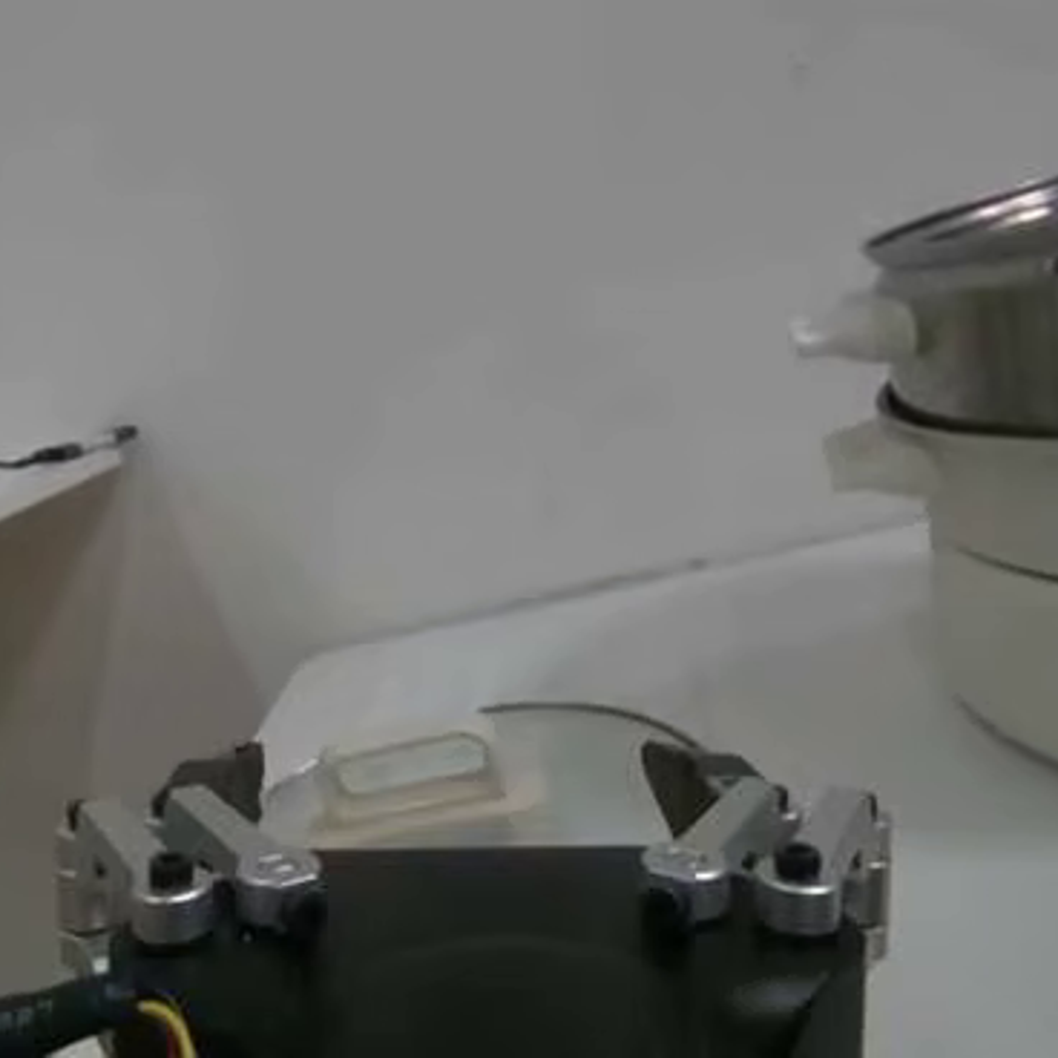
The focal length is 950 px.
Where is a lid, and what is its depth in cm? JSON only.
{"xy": [458, 792], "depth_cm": 44.1}
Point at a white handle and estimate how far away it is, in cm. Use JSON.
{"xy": [866, 329], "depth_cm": 38.3}
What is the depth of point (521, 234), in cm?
67.4
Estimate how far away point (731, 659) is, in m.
0.561
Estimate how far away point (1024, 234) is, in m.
0.305
